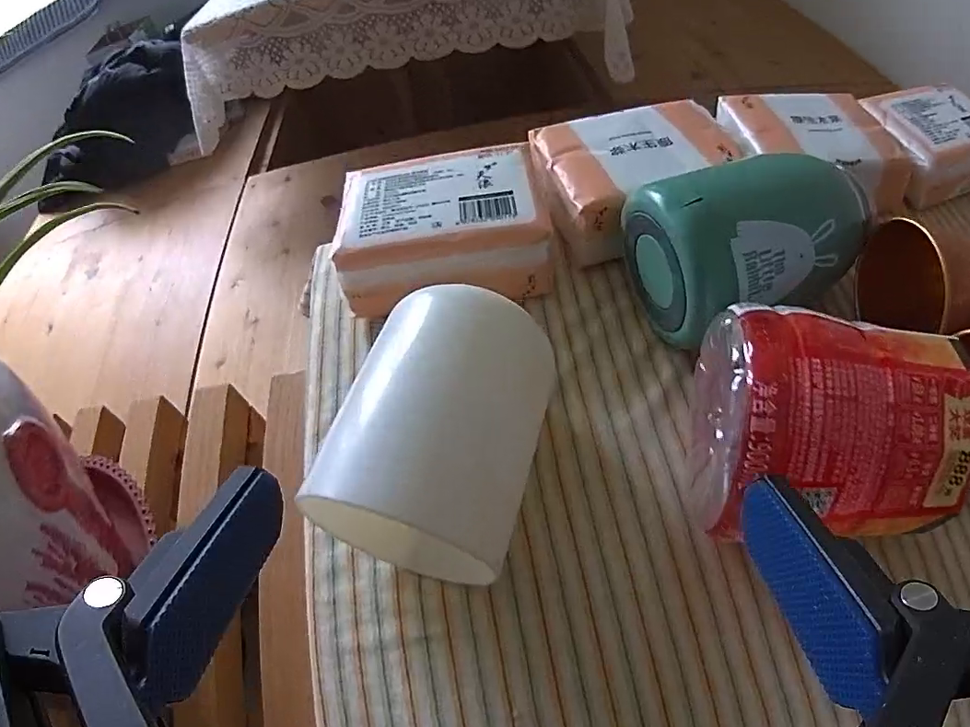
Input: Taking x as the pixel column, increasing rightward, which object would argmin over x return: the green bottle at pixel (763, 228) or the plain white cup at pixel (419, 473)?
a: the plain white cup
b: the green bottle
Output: a
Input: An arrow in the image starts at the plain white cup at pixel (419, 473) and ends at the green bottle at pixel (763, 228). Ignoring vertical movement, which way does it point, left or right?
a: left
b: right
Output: b
